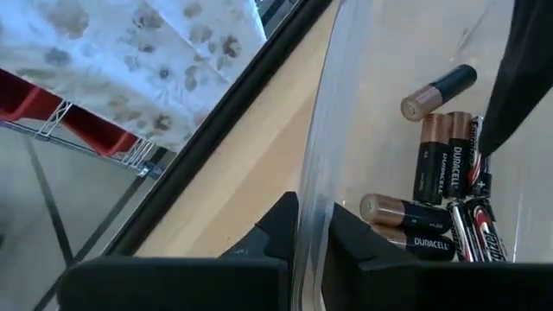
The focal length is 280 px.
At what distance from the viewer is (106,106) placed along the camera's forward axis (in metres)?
1.049

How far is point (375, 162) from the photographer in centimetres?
20.7

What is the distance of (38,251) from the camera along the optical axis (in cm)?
173.9

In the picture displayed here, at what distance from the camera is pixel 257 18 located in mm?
1177

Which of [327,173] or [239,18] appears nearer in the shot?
[327,173]

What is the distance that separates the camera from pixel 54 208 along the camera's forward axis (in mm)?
1820

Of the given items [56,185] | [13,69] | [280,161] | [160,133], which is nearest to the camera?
[280,161]

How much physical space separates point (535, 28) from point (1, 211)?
299.9cm

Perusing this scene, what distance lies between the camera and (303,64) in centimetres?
28.3

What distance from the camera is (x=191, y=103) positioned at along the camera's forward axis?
4.138 ft

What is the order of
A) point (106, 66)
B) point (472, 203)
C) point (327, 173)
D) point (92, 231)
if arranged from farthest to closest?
point (92, 231) → point (106, 66) → point (472, 203) → point (327, 173)

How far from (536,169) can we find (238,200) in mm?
224

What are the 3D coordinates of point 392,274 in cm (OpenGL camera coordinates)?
(1.7, -1.8, -4.2)

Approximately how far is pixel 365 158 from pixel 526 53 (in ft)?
0.393

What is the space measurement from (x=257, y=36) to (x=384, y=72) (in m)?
1.106

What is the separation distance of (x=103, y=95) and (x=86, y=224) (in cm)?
100.5

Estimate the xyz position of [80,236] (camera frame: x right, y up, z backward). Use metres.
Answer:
(-1.160, -0.460, -1.623)

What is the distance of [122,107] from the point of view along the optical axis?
108.6cm

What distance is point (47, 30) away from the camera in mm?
809

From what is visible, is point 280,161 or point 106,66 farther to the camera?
point 106,66

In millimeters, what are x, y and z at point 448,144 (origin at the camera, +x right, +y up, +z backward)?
(91, 7, -148)

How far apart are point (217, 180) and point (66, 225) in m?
1.930

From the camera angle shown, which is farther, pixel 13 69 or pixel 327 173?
pixel 13 69
